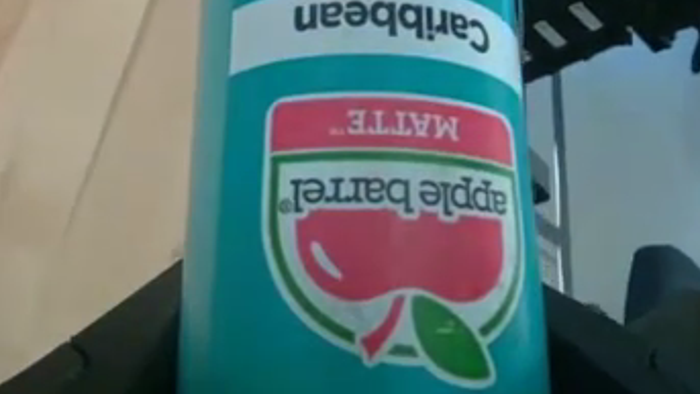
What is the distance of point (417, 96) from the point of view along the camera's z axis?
0.08 metres

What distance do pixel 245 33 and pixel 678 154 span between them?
11.778 ft

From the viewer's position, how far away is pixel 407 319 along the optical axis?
7.0 cm

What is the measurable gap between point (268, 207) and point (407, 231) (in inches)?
0.61

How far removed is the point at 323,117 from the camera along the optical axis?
0.07 meters

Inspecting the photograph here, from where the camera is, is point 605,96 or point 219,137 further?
point 605,96

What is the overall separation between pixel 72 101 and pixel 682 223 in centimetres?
321.2

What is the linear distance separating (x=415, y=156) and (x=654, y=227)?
301.2cm

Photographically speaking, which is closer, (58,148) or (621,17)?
(58,148)

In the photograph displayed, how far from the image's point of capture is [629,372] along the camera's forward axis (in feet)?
0.24

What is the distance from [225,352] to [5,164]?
187mm

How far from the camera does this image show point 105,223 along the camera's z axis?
0.799 feet

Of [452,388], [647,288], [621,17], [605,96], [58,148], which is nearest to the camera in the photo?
[452,388]

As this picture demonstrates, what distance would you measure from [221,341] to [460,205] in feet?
0.10

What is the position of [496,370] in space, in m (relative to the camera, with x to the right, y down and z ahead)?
(0.015, 0.018, 0.072)

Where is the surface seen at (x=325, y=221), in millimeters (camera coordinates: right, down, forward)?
(-3, 3, 72)

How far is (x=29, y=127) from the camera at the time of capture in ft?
0.76

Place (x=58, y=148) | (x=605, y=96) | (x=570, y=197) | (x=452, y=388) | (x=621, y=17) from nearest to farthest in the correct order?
(x=452, y=388)
(x=58, y=148)
(x=621, y=17)
(x=570, y=197)
(x=605, y=96)

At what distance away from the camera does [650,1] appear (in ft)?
2.40

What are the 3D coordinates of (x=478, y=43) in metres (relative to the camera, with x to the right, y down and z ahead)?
(0.016, -0.019, 0.082)

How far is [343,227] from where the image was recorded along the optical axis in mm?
71

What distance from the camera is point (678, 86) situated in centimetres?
362.2

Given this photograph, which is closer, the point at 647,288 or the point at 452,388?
the point at 452,388
